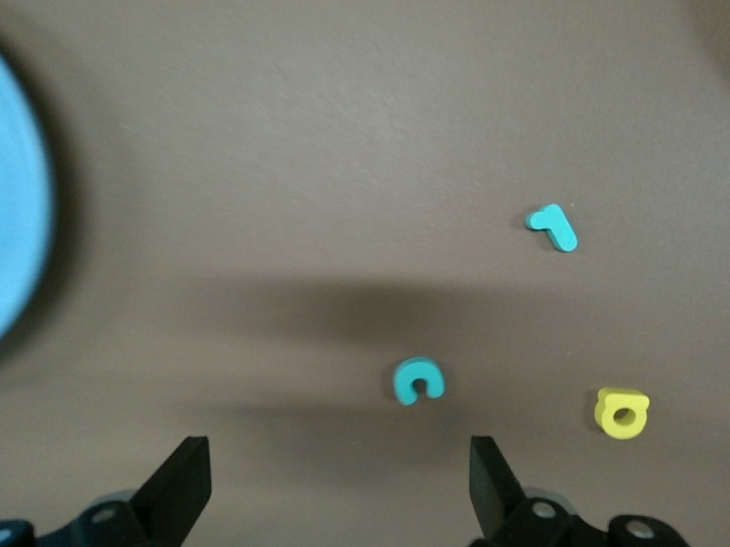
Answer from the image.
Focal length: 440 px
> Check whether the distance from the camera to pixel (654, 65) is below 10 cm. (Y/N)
N.
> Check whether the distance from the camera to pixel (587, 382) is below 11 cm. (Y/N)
N.
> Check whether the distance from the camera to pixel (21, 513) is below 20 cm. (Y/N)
N.
